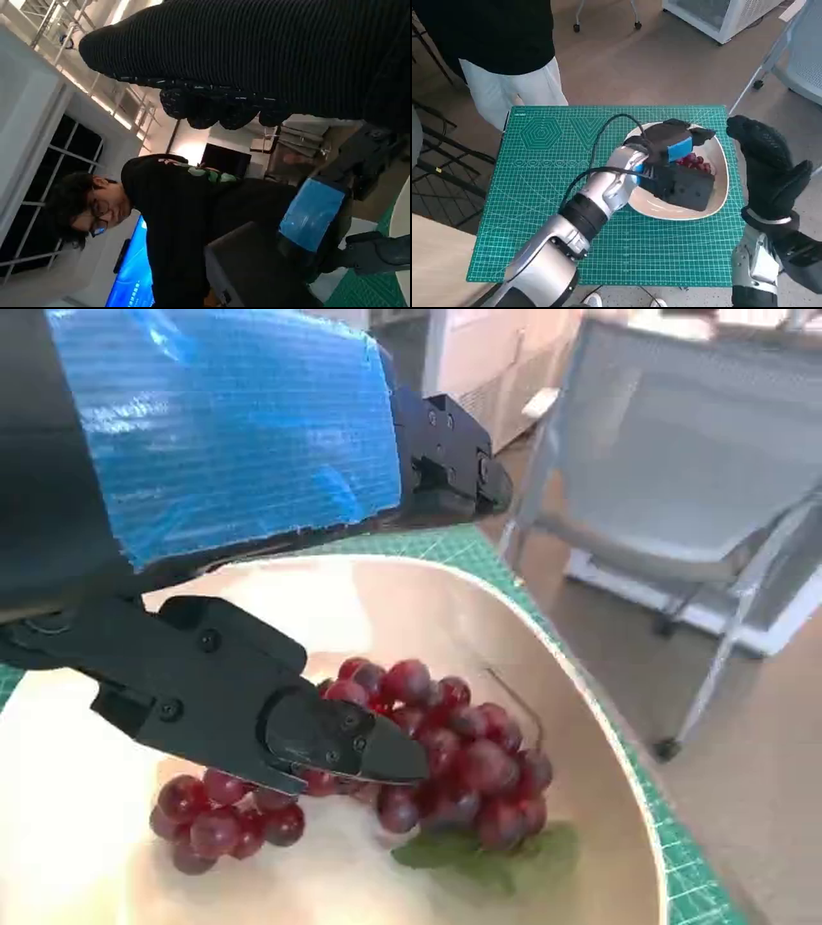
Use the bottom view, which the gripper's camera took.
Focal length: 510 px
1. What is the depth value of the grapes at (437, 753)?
20.2 centimeters
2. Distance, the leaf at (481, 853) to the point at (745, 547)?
107.8 centimeters
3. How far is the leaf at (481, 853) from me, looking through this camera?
21.2 centimeters
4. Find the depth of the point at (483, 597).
28.1 centimeters
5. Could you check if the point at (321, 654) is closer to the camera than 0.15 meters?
nope
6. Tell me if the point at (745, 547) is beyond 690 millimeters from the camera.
yep
